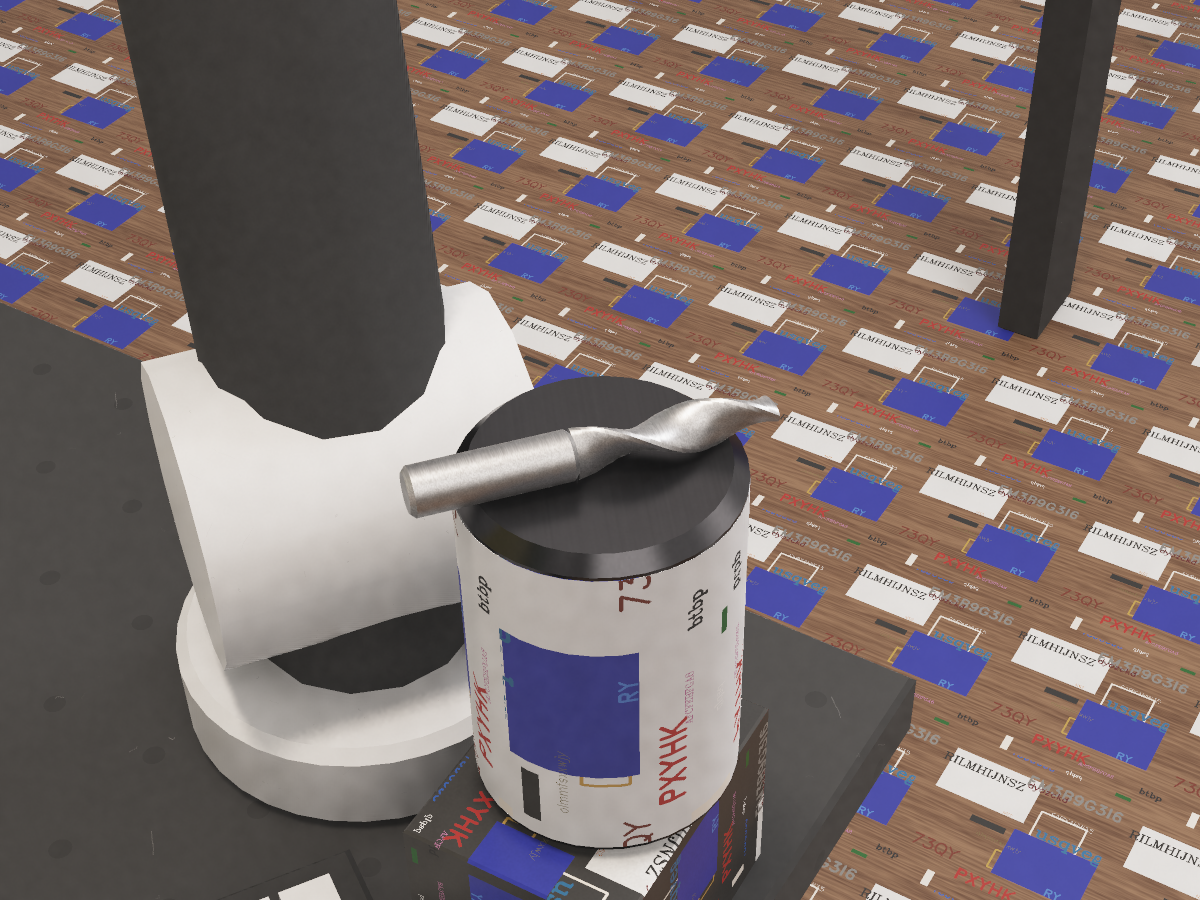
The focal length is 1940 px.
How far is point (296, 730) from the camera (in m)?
0.602
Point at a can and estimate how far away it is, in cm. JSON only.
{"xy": [606, 625], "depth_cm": 46.2}
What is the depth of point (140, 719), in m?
0.653
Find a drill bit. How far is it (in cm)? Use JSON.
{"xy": [571, 454], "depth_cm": 46.2}
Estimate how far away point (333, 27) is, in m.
0.505
